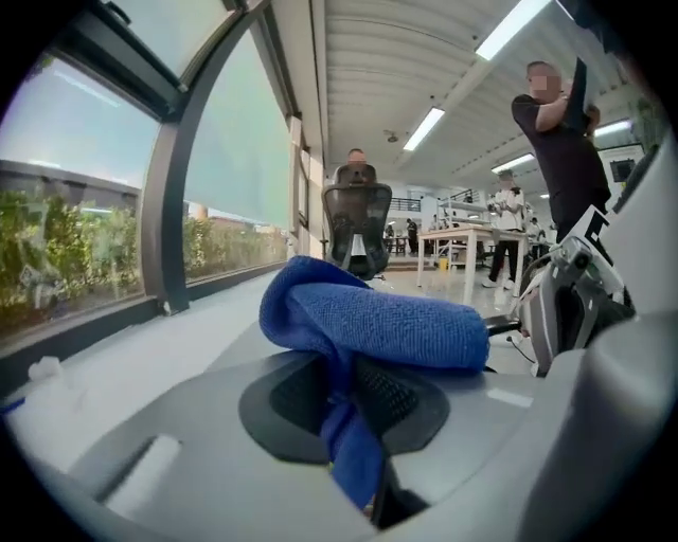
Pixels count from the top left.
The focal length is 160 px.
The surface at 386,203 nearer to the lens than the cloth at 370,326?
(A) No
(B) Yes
(A) No
